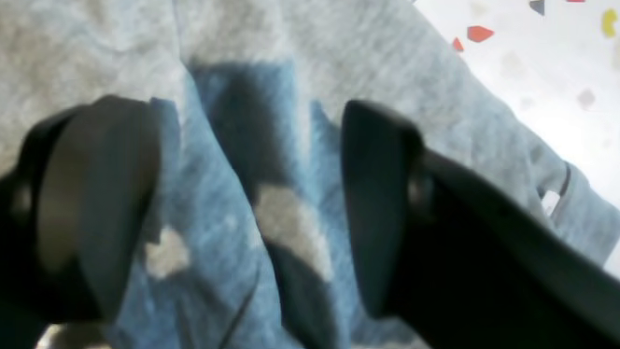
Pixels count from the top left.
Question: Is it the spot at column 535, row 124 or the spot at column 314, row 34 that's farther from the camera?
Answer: the spot at column 535, row 124

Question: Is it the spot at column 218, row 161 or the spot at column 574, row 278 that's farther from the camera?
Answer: the spot at column 218, row 161

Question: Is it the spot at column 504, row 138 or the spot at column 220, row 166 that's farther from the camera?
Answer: the spot at column 504, row 138

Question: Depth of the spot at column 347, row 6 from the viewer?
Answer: approx. 0.21 m

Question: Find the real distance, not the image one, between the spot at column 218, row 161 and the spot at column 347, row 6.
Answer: approx. 0.09 m

